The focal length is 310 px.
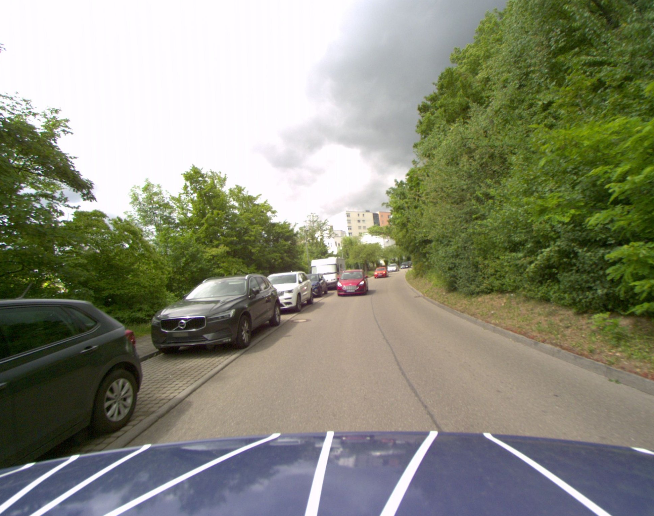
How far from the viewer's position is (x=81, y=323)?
3192mm

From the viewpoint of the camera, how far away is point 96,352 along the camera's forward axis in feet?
10.0

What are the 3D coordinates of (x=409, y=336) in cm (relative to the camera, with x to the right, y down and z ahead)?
(209, 199, 756)

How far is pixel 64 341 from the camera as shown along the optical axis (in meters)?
2.83

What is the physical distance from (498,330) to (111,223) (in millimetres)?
13785

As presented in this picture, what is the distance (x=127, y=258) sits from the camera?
11584 mm

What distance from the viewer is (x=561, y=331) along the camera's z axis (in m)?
5.58

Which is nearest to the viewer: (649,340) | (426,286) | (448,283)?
(649,340)

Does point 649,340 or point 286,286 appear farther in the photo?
point 286,286

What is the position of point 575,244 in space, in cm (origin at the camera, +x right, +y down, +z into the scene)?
(451, -22, 551)

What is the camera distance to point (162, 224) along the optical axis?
1712 centimetres

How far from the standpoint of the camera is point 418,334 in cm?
770

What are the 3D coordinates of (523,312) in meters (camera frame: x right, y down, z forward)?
(4.68, 1.30, 7.11)

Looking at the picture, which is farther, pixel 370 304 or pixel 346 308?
pixel 370 304

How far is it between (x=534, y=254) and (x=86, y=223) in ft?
47.0

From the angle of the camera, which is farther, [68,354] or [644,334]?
[644,334]

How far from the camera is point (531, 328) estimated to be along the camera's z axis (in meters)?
6.14

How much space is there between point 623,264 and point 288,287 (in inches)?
415

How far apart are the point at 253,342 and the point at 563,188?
24.7 feet

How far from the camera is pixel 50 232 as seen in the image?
5.54 metres

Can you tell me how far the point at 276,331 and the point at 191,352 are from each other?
3644 mm

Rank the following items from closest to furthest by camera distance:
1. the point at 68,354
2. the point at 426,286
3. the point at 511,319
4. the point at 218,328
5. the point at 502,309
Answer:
the point at 68,354 < the point at 218,328 < the point at 511,319 < the point at 502,309 < the point at 426,286

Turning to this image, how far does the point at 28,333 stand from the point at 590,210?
7.22 meters
